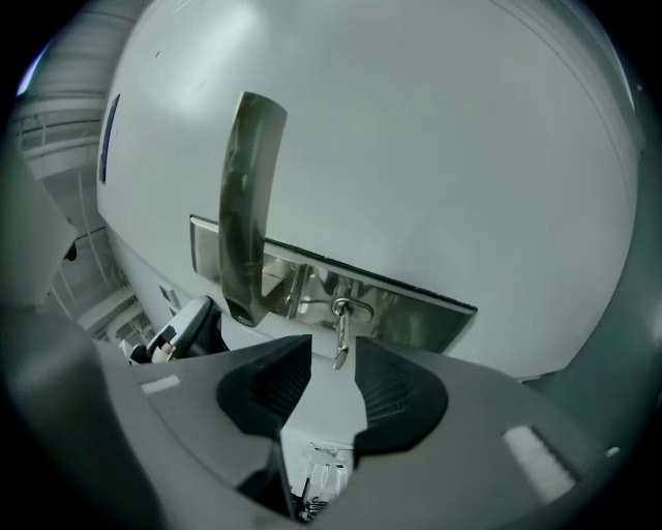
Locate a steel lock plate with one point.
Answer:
[413, 310]

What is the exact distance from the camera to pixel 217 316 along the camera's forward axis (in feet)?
0.623

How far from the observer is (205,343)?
0.160 meters

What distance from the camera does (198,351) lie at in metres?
0.144

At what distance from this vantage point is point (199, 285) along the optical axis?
17.4cm

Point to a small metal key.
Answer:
[340,329]

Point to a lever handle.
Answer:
(246, 207)
